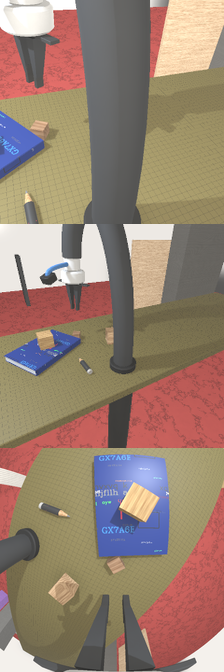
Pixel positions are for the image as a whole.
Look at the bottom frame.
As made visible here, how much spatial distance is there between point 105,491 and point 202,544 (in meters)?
1.488

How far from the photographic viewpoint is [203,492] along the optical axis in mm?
197

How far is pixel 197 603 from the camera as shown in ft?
4.823

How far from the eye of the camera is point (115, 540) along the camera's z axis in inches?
9.14

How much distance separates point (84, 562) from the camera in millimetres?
274

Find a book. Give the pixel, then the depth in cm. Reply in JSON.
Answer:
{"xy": [120, 525], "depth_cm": 22.1}

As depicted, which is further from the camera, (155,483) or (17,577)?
(17,577)

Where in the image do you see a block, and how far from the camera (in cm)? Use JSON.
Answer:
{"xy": [115, 563], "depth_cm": 24.2}

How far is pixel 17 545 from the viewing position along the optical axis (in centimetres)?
19.3

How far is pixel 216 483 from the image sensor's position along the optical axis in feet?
0.584

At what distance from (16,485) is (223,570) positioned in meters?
3.125

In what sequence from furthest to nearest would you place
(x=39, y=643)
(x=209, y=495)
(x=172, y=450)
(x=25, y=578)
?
(x=39, y=643) → (x=25, y=578) → (x=209, y=495) → (x=172, y=450)

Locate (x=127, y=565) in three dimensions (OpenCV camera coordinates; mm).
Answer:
(38, 13, 274)

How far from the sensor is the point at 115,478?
0.187 meters

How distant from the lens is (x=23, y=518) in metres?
0.235

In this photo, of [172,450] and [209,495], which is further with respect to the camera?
[209,495]

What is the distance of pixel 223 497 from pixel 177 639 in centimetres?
285.2

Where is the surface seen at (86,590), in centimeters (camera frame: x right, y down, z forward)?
(-7.1, 8.4, 30.4)

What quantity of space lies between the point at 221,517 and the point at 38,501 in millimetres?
1886

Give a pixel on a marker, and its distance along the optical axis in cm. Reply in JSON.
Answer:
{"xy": [52, 509], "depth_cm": 21.6}
